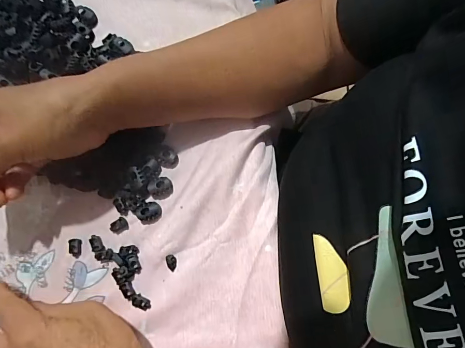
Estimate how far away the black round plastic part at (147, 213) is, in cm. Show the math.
Opposite edges: (135, 213), (162, 213)
Real size ≈ 2.5 cm
Size in the image = 162 - 135 = 27 px
Focal length ≈ 330 px
Depth = focal length · real size / size in the image = 330 · 2.5 / 27 = 30.6 cm
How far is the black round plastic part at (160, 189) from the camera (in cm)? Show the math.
Opposite edges: (147, 188), (173, 188)
Real size ≈ 2.4 cm
Size in the image = 173 - 147 = 26 px
Depth = focal length · real size / size in the image = 330 · 2.4 / 26 = 30.5 cm
